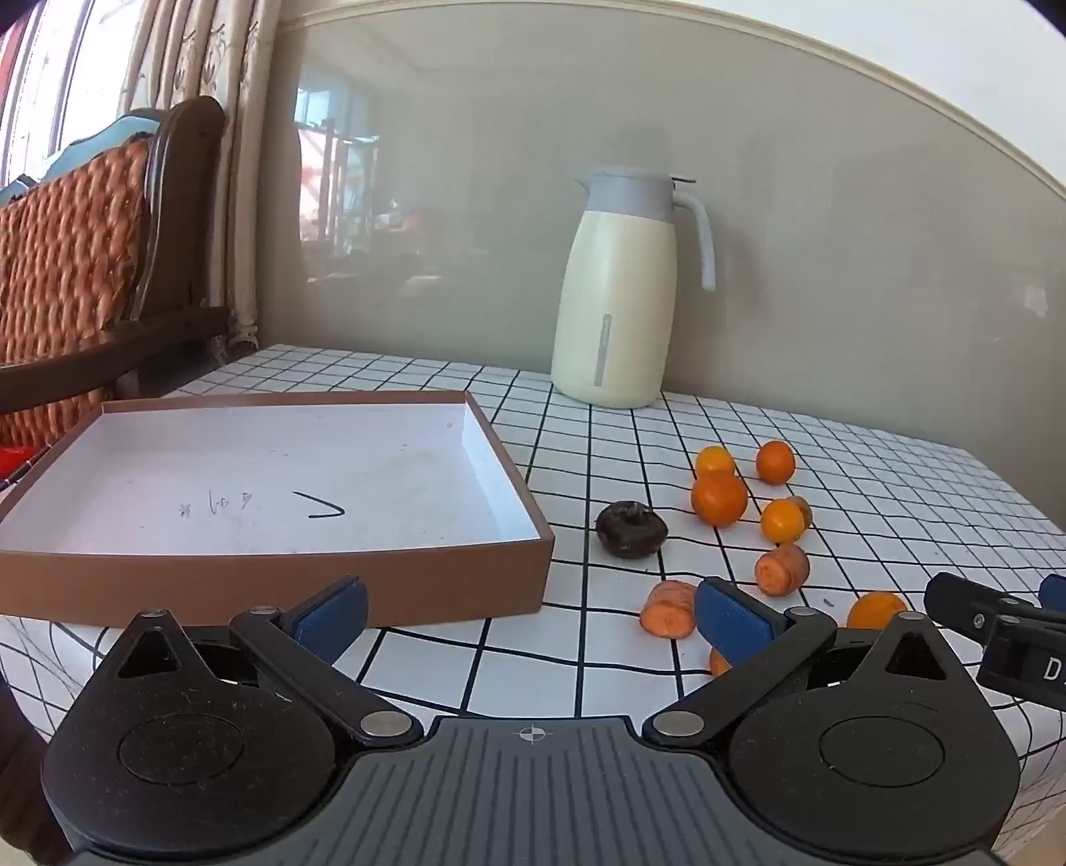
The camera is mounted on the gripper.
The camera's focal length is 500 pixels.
* **the dark wrinkled fruit @ (631, 530) aperture needed:** 4.0 centimetres.
* **the dark wrinkled fruit @ (631, 530) distance from viewpoint:** 28.7 centimetres.
* **the brown-sided box @ (205, 509) distance to camera:** 27.4 centimetres.
